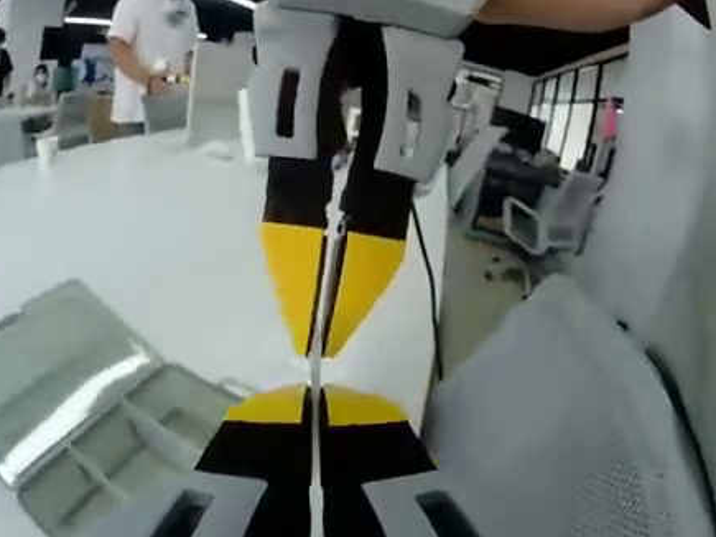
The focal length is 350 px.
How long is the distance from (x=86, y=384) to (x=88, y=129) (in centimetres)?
287.8

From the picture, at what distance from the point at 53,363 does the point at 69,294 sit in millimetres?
69

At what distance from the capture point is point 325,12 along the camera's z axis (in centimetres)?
10.3

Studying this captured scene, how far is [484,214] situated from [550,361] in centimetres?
291.7

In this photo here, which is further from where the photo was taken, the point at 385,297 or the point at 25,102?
the point at 25,102

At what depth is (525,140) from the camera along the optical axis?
10.090 ft

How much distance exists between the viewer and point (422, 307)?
461 millimetres

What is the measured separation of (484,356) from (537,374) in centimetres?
7.1

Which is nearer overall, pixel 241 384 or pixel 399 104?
pixel 399 104

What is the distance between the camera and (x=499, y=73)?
15.487ft

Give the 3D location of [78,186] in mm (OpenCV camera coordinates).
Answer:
(-620, -171, 580)

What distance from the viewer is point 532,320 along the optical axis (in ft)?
0.83

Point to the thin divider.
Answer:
(331,267)

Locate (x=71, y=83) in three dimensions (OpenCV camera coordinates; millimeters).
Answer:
(-2609, -1683, 2065)

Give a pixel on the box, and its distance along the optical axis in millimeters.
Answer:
[79, 414], 163 millimeters

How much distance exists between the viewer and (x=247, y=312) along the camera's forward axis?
1.228ft

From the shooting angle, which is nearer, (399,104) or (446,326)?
(399,104)

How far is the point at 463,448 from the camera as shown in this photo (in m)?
0.24

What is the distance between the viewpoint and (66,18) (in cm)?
233.8
